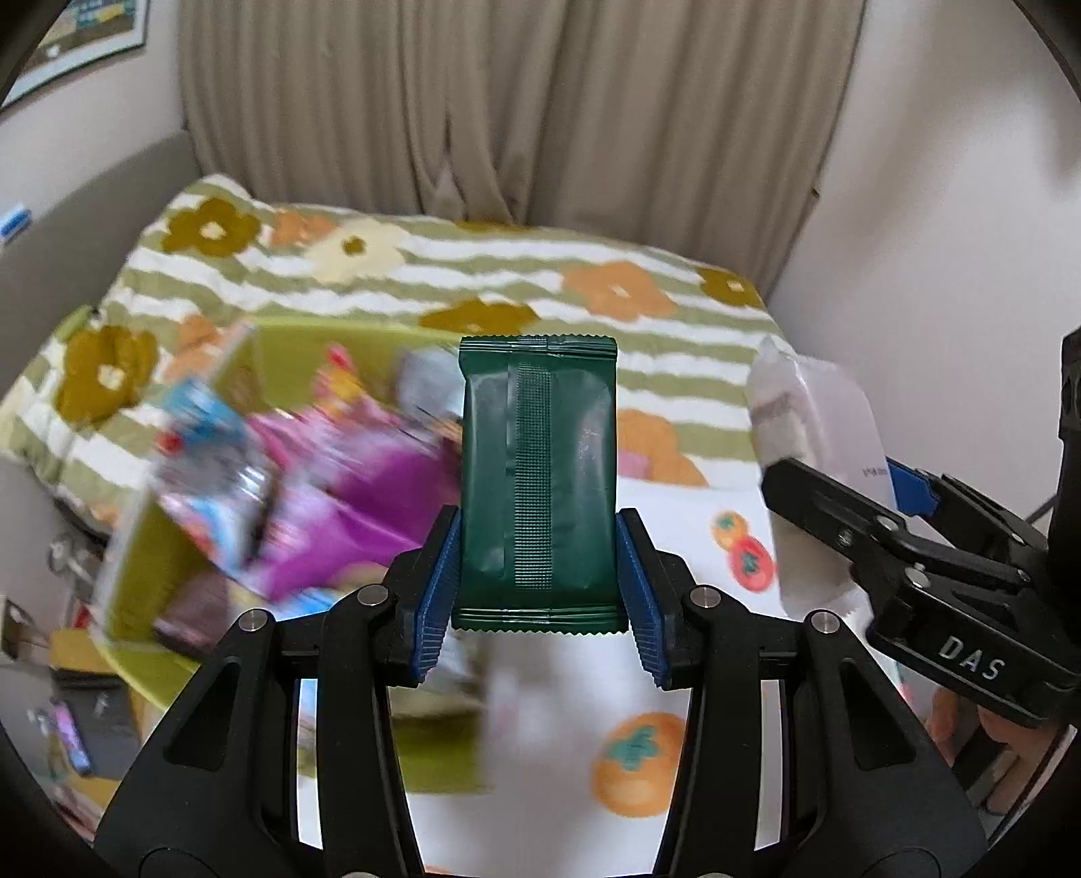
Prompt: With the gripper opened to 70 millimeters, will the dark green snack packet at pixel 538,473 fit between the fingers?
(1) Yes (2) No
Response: 1

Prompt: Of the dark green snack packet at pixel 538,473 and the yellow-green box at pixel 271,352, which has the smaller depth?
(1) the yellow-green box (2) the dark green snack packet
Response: 2

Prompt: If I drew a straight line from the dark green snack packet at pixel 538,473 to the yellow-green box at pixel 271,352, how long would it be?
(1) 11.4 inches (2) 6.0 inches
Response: 1

